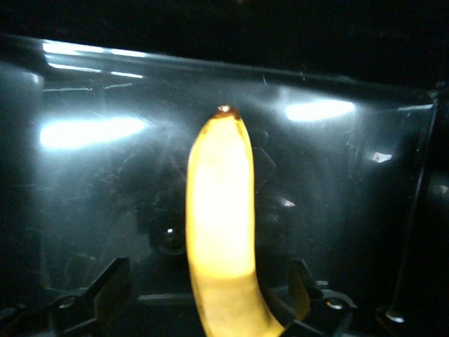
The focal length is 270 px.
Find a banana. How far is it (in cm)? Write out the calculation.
Pixel: (220, 232)
Edges: (185, 233), (254, 220)
Apparent size = √((254 - 185)² + (233 - 220)²) = 70 px
Actual size ≈ 3.6 cm
Distance from the camera = focal length × actual size / apparent size = 270 × 3.6 / 70 = 13.9 cm
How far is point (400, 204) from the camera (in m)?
0.170
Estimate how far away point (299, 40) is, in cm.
12.9
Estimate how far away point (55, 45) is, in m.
0.161
